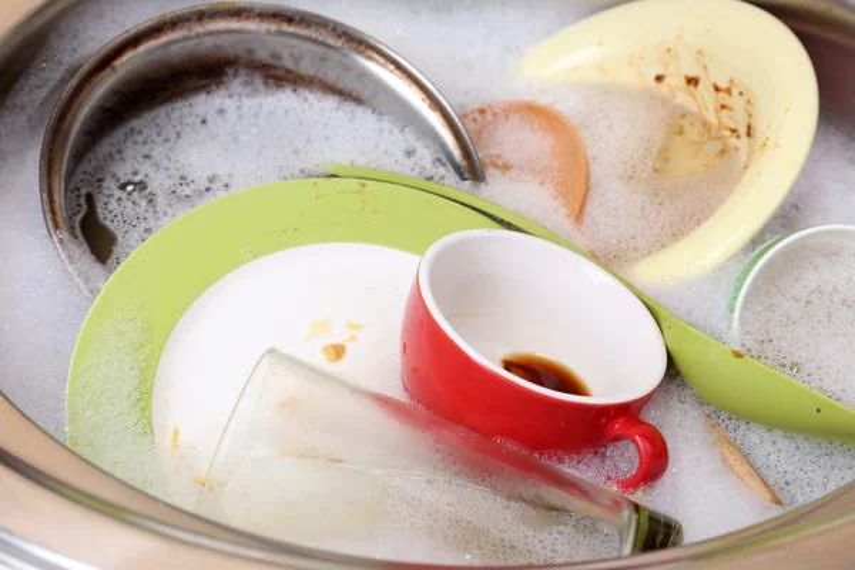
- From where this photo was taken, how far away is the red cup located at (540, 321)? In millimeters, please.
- That's 484 mm.
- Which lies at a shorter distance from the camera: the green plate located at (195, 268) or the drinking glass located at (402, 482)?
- That's the drinking glass.
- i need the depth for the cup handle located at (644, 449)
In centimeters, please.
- Somewhere near 42.2 cm.
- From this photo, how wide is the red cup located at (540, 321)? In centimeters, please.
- Something like 7.2 cm.
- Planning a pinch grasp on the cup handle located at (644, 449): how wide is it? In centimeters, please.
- Best guess: 2.1 cm.
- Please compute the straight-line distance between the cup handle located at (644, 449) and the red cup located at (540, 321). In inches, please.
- Around 3.1 in, point to point.
